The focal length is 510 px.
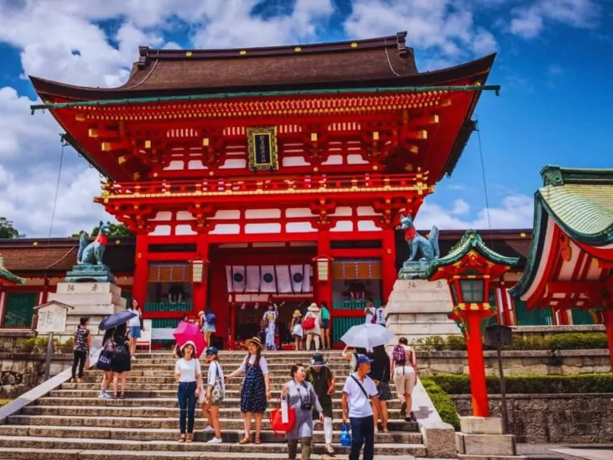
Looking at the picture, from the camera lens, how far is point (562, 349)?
13.8 meters

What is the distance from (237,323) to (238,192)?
6204 millimetres

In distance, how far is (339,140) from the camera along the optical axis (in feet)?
66.9

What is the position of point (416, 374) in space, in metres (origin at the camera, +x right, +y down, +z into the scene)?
(2.26, 3.00, 10.67)

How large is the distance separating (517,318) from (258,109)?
493 inches

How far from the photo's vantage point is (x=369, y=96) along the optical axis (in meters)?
18.1

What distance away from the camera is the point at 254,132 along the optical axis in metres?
19.5

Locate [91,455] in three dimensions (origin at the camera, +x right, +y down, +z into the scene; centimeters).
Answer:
(-365, 383, 836)

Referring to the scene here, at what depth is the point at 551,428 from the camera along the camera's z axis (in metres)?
12.6

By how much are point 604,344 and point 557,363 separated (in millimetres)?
1417

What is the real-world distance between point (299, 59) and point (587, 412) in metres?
19.5

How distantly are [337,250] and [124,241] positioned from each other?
32.9 feet

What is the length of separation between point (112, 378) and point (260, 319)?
10575 mm

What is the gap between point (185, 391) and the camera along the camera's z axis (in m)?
8.60

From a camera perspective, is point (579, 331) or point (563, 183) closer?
point (563, 183)

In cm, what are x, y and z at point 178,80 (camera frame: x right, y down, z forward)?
(-611, -713, 2373)

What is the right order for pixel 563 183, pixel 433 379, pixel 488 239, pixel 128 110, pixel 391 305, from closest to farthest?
1. pixel 563 183
2. pixel 433 379
3. pixel 391 305
4. pixel 128 110
5. pixel 488 239

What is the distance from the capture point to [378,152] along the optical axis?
65.4 ft

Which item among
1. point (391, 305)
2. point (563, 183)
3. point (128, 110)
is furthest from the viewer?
point (128, 110)

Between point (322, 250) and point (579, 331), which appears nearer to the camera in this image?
point (579, 331)

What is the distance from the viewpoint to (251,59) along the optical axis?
25894 millimetres

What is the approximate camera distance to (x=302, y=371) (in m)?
7.63
